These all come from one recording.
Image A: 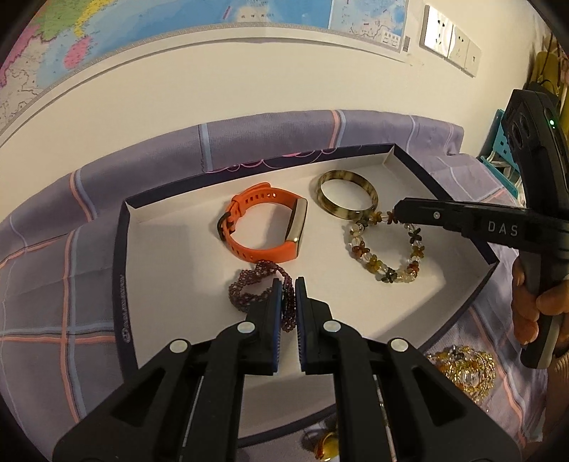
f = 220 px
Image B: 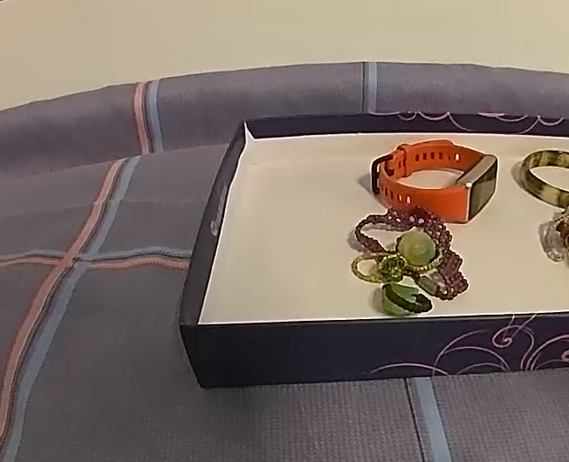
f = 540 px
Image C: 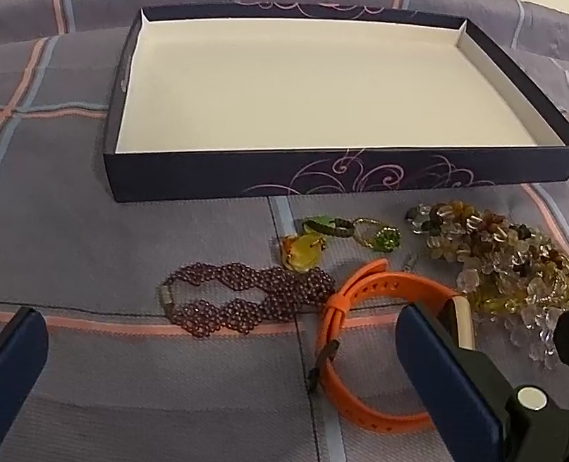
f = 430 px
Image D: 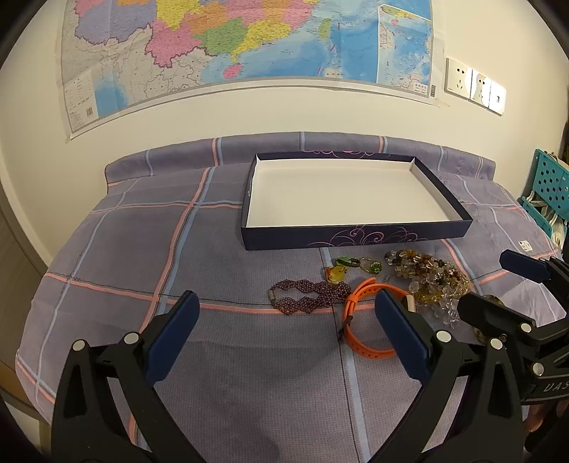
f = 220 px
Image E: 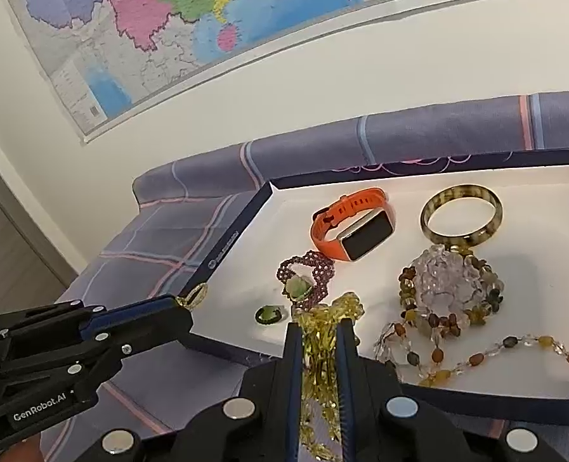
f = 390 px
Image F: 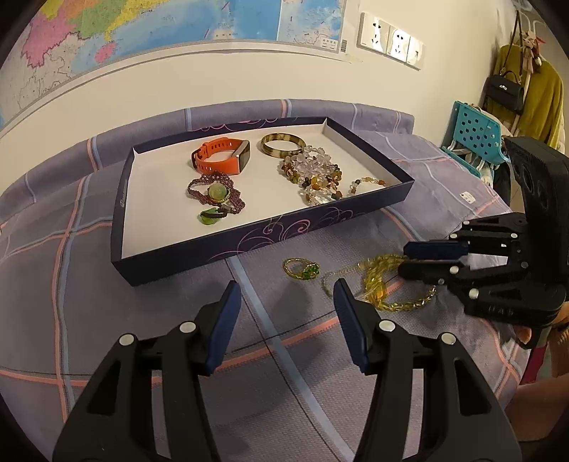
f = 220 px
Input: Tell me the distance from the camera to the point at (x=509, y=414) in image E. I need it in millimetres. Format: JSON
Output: {"answer_mm": 141}
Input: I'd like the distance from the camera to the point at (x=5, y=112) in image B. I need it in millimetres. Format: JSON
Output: {"answer_mm": 414}
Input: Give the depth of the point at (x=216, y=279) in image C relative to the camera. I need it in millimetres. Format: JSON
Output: {"answer_mm": 184}
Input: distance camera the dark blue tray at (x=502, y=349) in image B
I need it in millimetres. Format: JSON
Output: {"answer_mm": 177}
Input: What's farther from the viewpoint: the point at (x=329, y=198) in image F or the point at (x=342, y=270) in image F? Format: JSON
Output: {"answer": "point at (x=329, y=198) in image F"}
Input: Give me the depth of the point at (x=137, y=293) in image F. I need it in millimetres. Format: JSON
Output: {"answer_mm": 126}
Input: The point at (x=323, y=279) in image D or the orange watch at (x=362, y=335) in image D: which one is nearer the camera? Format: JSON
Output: {"answer": "orange watch at (x=362, y=335) in image D"}
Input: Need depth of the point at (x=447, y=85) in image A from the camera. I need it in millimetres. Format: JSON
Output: {"answer_mm": 280}
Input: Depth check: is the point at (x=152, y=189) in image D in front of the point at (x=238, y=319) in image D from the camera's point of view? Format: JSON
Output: {"answer": false}
